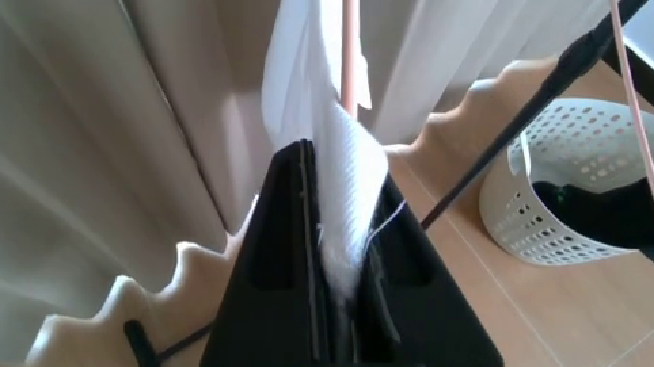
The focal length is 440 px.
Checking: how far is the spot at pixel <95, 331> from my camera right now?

Approx. 1.112 m.

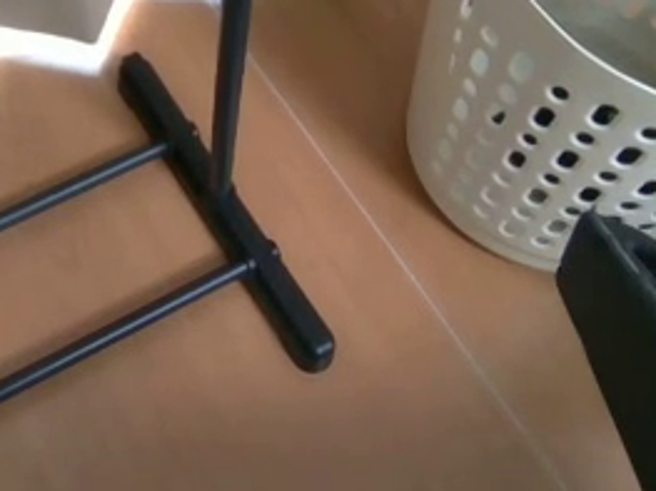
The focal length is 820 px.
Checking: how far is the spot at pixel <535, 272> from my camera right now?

Approx. 0.886 m.

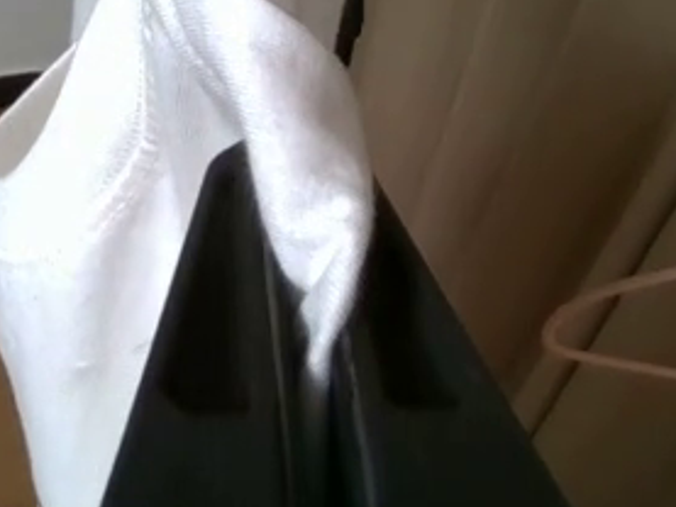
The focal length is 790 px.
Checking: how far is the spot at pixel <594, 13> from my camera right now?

Approx. 0.883 m.

